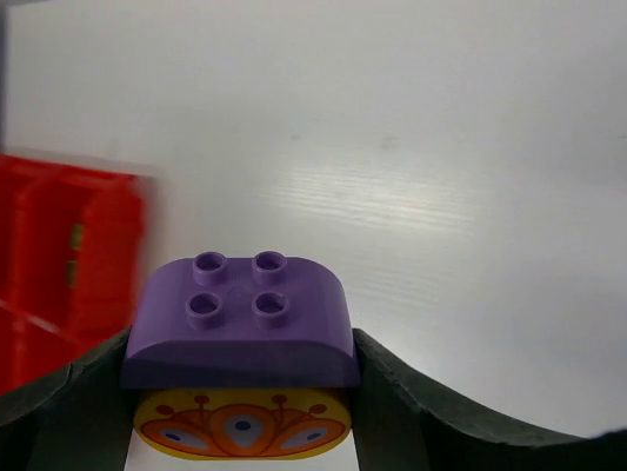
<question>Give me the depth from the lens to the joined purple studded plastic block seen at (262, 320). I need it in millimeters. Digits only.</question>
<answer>114</answer>
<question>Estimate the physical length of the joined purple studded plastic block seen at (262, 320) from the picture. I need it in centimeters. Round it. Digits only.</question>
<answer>6</answer>
